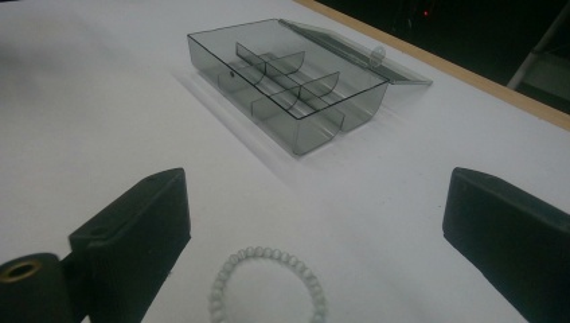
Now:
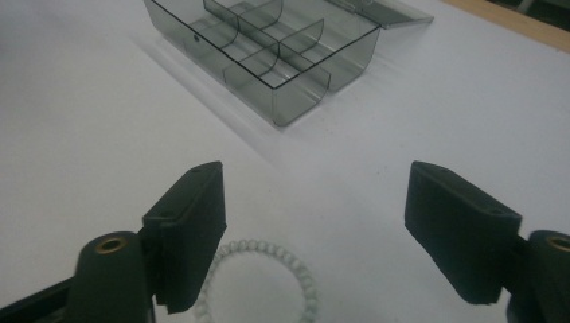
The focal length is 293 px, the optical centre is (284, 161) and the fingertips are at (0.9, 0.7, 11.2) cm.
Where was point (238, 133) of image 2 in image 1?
[259, 158]
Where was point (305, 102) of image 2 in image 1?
[320, 137]
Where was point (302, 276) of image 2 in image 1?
[312, 284]
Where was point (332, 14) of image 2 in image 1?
[347, 68]
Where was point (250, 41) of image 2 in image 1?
[274, 83]
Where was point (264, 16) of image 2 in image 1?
[286, 66]
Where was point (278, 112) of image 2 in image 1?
[298, 141]
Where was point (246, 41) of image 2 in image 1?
[270, 83]
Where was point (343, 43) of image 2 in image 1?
[355, 92]
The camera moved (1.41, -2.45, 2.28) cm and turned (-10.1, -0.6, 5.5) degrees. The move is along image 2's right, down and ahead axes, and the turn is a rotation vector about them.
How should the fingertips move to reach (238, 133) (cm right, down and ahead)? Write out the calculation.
Match in image 1: (259, 158)
Lens distortion: small
Without the rotation = (259, 158) rotated by (10.1, 0.6, -5.5) degrees = (259, 108)
Parallax in y = 108 - 133 = -25 px
Pixels from centre = 108 - 161 = -53 px
Depth = (focal length * move down - pixels from centre * move ahead) / parallax = (293 * (-2.45) - (-53) * 2.28) / (-25) = (-717.85 - (-120.84)) / (-25) = -597.01 / (-25) = 23.9 cm
Right of the camera = (x - centre x) * depth / focal length = (238 - 284) * 23.9 / 293 = -3.8 cm
Down from the camera = (y - centre y) * depth / focal length = (133 - 161) * 23.9 / 293 = -2.3 cm
From the fingertips = (right, down, depth) - fingertips = (-3.8, -2.3, 23.9) - (0.9, 0.7, 11.2) = (-4.7, -3.0, 12.7) cm
Between the fingers? no
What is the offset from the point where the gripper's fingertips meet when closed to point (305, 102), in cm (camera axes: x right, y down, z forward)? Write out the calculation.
Match in image 1: (320, 137)
Lens distortion: small
Without the rotation = (320, 137) rotated by (10.1, 0.6, -5.5) degrees = (319, 80)
Parallax in y = 80 - 102 = -22 px
Pixels from centre = 80 - 161 = -81 px
Depth = (focal length * move down - pixels from centre * move ahead) / parallax = (293 * (-2.45) - (-81) * 2.28) / (-22) = (-717.85 - (-184.68)) / (-22) = -533.17 / (-22) = 24.2 cm
Right of the camera = (x - centre x) * depth / focal length = (305 - 284) * 24.2 / 293 = 1.7 cm
Down from the camera = (y - centre y) * depth / focal length = (102 - 161) * 24.2 / 293 = -4.9 cm
From the fingertips = (right, down, depth) - fingertips = (1.7, -4.9, 24.2) - (0.9, 0.7, 11.2) = (0.8, -5.6, 13.0) cm
Between the fingers? no
